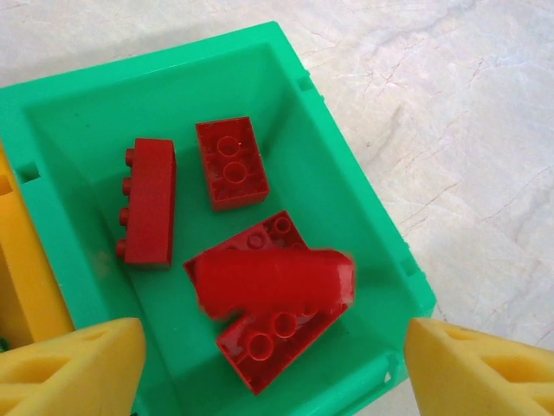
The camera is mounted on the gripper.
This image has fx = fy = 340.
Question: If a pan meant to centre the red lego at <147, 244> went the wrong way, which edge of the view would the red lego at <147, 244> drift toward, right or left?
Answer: left

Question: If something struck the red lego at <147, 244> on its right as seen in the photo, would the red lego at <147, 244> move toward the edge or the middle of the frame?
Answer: the edge

